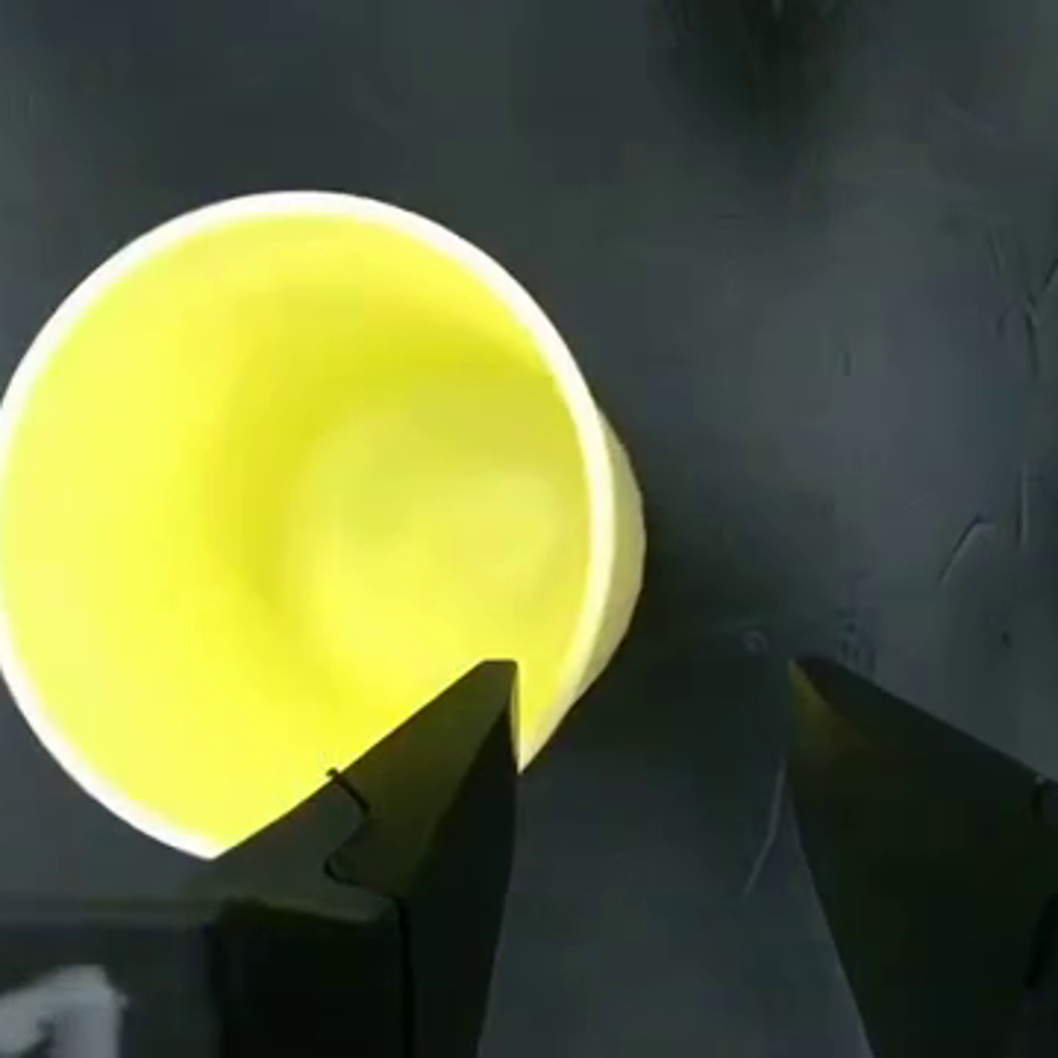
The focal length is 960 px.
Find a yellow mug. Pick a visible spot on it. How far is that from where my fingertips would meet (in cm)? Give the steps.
Where the fingertips would meet: pixel (652, 694), depth ≈ 10.9 cm
Yellow mug: pixel (307, 489), depth ≈ 17.5 cm
Ahead = object depth - fingertip depth = 17.5 - 10.9 = 6.6 cm
Right of the fingertips ≈ -5.7 cm
Down from the fingertips ≈ -2.6 cm
Straight-line distance = √(ahead² + right² + down²) = √(6.6² + (-5.7)² + (-2.6)²) = 9.1 cm
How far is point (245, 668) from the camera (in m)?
0.154
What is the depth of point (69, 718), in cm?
12.0
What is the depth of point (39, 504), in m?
0.124
